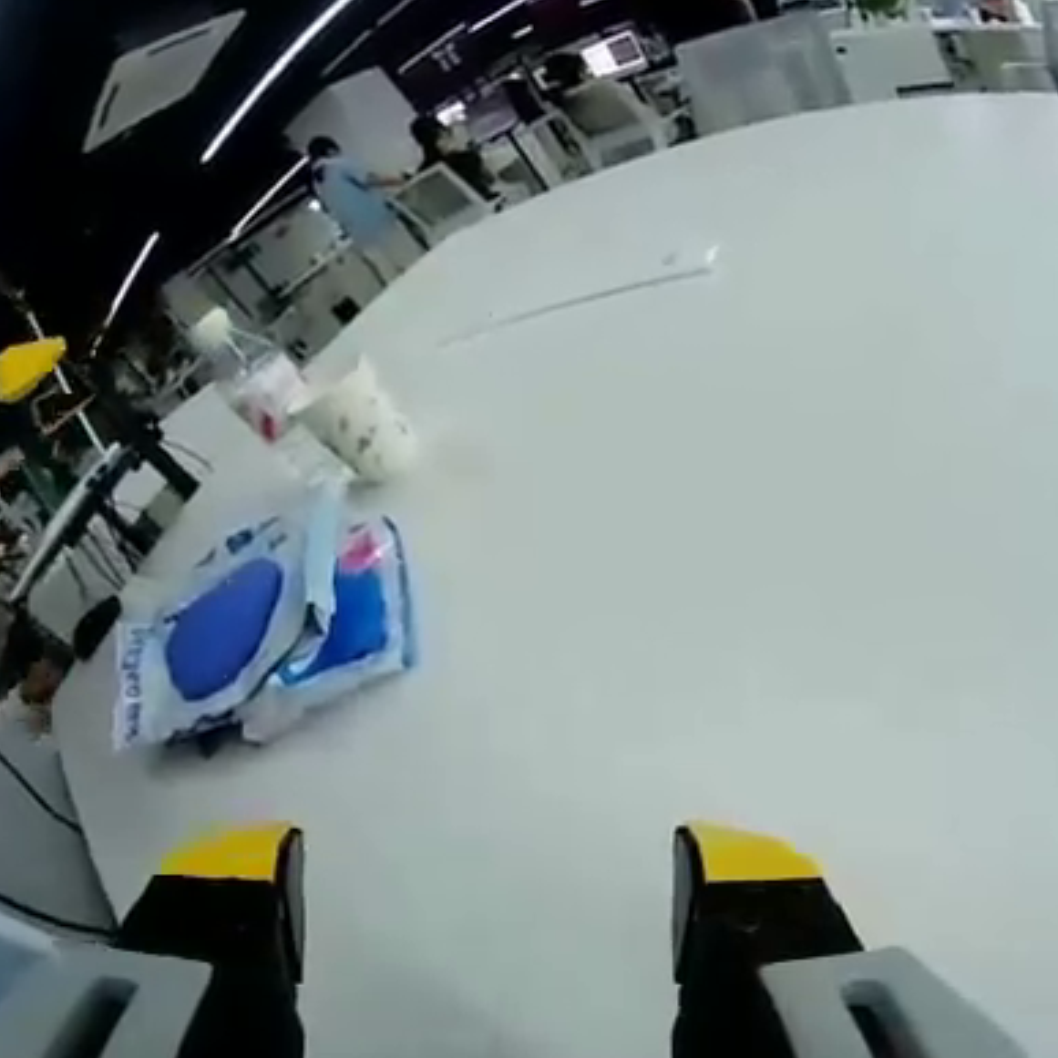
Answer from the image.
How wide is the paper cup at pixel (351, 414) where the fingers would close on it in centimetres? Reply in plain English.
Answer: Side to side, the width of the paper cup at pixel (351, 414) is about 5.3 centimeters.
